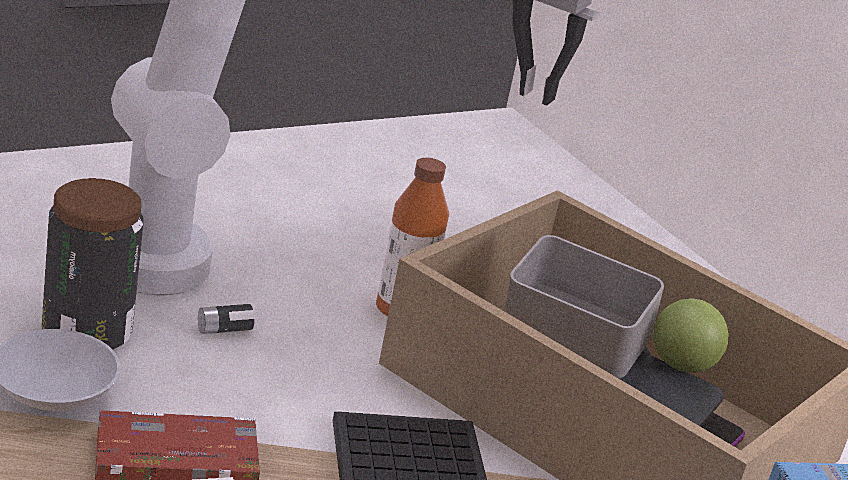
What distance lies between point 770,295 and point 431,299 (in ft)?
1.598

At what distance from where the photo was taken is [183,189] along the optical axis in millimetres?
1466

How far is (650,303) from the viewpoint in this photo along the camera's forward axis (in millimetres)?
1394

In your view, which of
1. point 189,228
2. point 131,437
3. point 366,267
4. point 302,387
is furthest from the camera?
point 366,267

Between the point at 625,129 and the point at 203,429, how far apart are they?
79.3 cm

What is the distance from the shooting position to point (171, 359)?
1403mm

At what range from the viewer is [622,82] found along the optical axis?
1861 millimetres

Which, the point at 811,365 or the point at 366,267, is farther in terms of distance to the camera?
the point at 366,267

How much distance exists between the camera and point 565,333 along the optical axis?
4.600 feet

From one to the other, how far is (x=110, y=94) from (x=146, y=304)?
1.903 metres

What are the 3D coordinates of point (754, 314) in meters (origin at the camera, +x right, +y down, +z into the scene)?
(0.324, 0.073, 1.460)

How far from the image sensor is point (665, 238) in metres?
1.804

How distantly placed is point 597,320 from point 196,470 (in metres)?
0.393

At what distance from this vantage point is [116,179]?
1.686m

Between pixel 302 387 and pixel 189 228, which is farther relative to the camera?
pixel 189 228

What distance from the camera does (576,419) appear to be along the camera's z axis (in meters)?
1.316

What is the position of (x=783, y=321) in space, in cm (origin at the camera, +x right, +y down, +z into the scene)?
(34.7, 7.9, 144.1)
